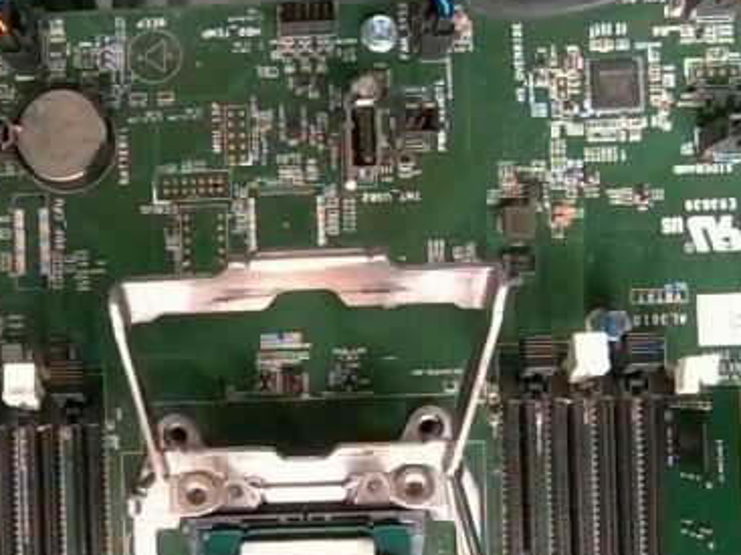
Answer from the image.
Width-wise, the chip seen at (612, 77) comes in at 1.1 centimeters.
In camera coordinates, the green motherboard seen at (675, 182) has a depth of 17.5 centimeters.
